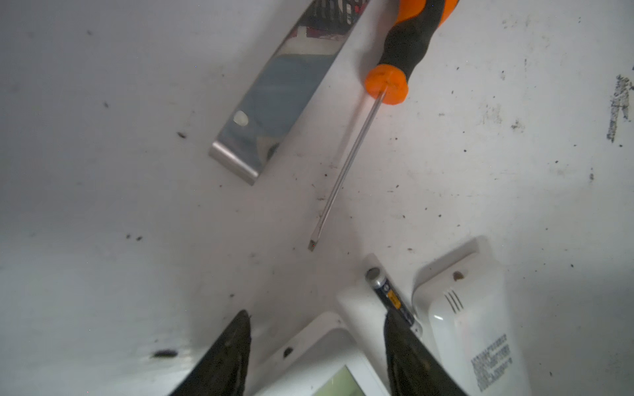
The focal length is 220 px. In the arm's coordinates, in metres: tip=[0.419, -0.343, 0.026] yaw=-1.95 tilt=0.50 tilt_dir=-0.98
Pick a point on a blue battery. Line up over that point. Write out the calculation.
Blue battery: pixel (388, 295)
Going straight down, the gripper lands at: (305, 305)
Offset right in the picture ≈ 0.038 m
Offset up in the picture ≈ 0.004 m
Picture right, in the arm's axes = (cos(yaw), sin(yaw)) = (cos(-1.95), sin(-1.95)) = (-0.370, -0.929)
Picture up, in the arm's axes = (-sin(yaw), cos(yaw)) = (0.929, -0.370)
Move = offset right · picture right + offset up · picture up = 0.038 · (-0.370, -0.929) + 0.004 · (0.929, -0.370) = (-0.010, -0.037) m
New position = tip + move = (0.419, -0.343) + (-0.010, -0.037) = (0.409, -0.380) m
Distance to move = √((-0.010)² + (-0.037)²) = 0.038 m
Lined up already (within 0.02 m)? 0.038 ≥ 0.02, so no
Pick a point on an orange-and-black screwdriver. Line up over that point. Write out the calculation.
Orange-and-black screwdriver: pixel (394, 51)
Going straight down, the gripper lands at: (305, 305)
Offset right in the picture ≈ 0.034 m
Offset up in the picture ≈ 0.107 m
Picture right, in the arm's axes = (cos(yaw), sin(yaw)) = (cos(-1.95), sin(-1.95)) = (-0.370, -0.929)
Picture up, in the arm's axes = (-sin(yaw), cos(yaw)) = (0.929, -0.370)
Move = offset right · picture right + offset up · picture up = 0.034 · (-0.370, -0.929) + 0.107 · (0.929, -0.370) = (0.087, -0.071) m
New position = tip + move = (0.419, -0.343) + (0.087, -0.071) = (0.506, -0.414) m
Distance to move = √(0.087² + (-0.071)²) = 0.112 m
Lined up already (within 0.02 m)? 0.112 ≥ 0.02, so no
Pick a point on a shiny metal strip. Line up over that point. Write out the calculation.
Shiny metal strip: pixel (275, 103)
Going straight down, the gripper lands at: (305, 305)
Offset right in the picture ≈ -0.017 m
Offset up in the picture ≈ 0.083 m
Picture right, in the arm's axes = (cos(yaw), sin(yaw)) = (cos(-1.95), sin(-1.95)) = (-0.370, -0.929)
Picture up, in the arm's axes = (-sin(yaw), cos(yaw)) = (0.929, -0.370)
Move = offset right · picture right + offset up · picture up = -0.017 · (-0.370, -0.929) + 0.083 · (0.929, -0.370) = (0.083, -0.015) m
New position = tip + move = (0.419, -0.343) + (0.083, -0.015) = (0.502, -0.358) m
Distance to move = √(0.083² + (-0.015)²) = 0.084 m
Lined up already (within 0.02 m)? 0.084 ≥ 0.02, so no
